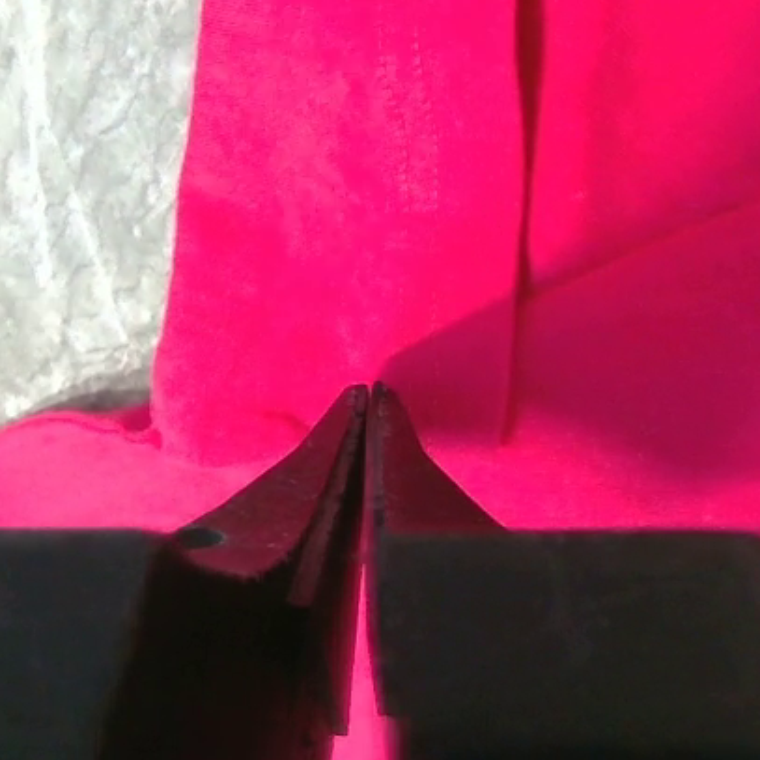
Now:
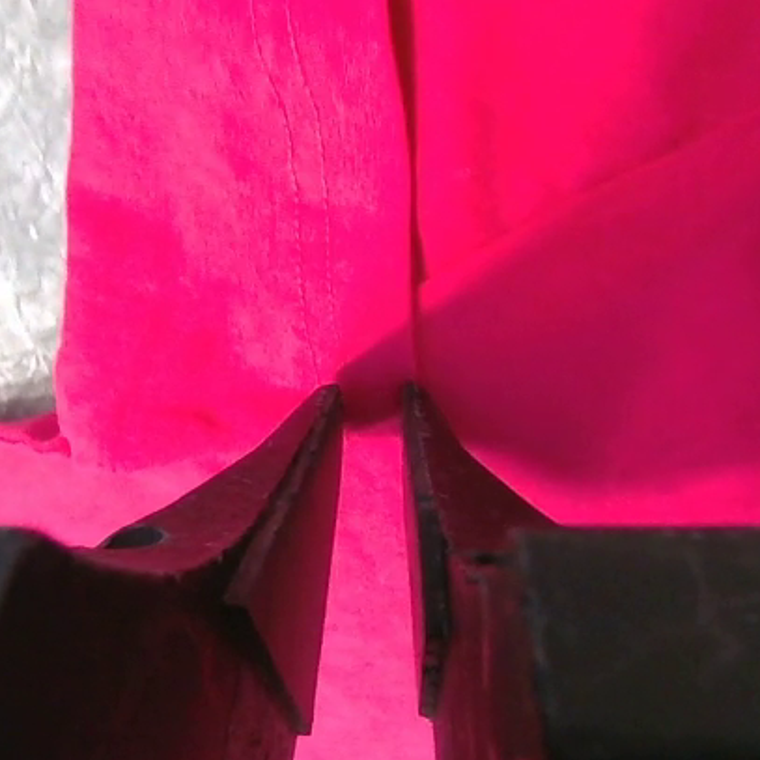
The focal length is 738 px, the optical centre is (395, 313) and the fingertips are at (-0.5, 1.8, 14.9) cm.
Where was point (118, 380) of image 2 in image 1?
[212, 376]
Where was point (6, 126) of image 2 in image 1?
[120, 128]
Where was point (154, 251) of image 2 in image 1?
[257, 254]
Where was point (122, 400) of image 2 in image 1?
[213, 397]
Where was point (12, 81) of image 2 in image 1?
[129, 86]
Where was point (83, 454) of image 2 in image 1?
[173, 447]
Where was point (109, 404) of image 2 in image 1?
[201, 399]
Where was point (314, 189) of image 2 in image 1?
[426, 201]
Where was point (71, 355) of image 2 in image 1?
[170, 350]
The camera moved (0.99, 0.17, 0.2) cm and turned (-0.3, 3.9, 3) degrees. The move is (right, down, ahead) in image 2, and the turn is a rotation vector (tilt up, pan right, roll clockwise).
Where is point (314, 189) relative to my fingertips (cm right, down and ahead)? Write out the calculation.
In image 1: (426, 201)
Lens distortion: small
Corrected for the turn = (426, 201) rotated by (0.3, -3.9, -3) degrees = (370, 197)
Shift in x = 370 - 314 = 56 px
Pixels from centre = 370 - 395 = -25 px
Depth = (focal length * move right - pixels from centre * move ahead) / shift = (738 * 0.99 - (-25) * 0.2) / 56 = (730.62 - (-5)) / 56 = 735.62 / 56 = 13.1 cm
Right of the camera = (x - centre x) * depth / focal length = (314 - 395) * 13.1 / 738 = -1.4 cm
Down from the camera = (y - centre y) * depth / focal length = (189 - 313) * 13.1 / 738 = -2.2 cm
Offset = (right, down, depth) - fingertips = (-1.4, -2.2, 13.1) - (-0.5, 1.8, 14.9) = (-0.9, -4.0, -1.8) cm
Between the fingers? no
